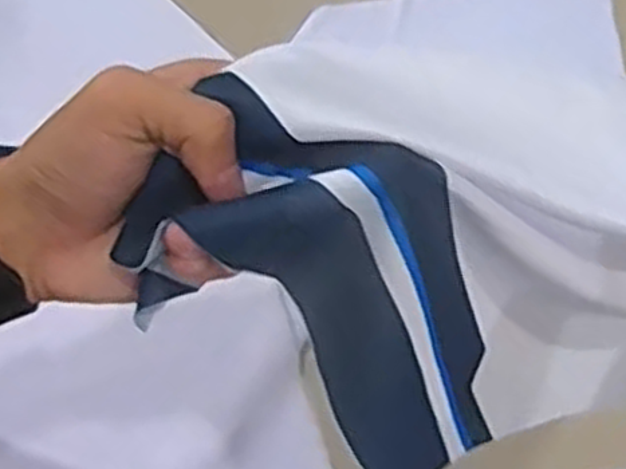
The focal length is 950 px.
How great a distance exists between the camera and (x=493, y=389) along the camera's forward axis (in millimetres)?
467

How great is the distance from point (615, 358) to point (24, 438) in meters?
0.502

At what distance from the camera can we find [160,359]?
78.8cm

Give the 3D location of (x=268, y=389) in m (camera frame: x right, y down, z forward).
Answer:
(-0.035, 0.125, 0.779)

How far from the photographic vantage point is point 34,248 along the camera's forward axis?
1.177ft

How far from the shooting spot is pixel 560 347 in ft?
1.531

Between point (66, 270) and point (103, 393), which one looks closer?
point (66, 270)

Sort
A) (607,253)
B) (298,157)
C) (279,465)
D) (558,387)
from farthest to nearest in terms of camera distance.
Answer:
(279,465) → (558,387) → (607,253) → (298,157)

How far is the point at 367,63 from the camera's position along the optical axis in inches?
14.32

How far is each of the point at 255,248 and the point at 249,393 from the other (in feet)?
1.509

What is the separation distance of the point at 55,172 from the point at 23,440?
50.5cm

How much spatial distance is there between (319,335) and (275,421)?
1.320 feet

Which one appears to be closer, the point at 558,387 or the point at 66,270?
the point at 66,270

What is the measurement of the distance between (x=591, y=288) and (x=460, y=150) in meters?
0.086

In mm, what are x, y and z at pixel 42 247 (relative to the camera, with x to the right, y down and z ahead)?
(-97, 5, 359)

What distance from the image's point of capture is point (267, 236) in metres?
0.334

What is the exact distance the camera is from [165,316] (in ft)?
2.602

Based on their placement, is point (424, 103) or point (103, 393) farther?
point (103, 393)

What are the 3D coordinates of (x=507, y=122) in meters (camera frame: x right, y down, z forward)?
(0.075, -0.043, 0.361)

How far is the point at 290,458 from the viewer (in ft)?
2.499

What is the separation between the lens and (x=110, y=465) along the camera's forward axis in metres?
0.769

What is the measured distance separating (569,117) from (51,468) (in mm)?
553

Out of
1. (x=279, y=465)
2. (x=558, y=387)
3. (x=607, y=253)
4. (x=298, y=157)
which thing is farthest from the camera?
(x=279, y=465)
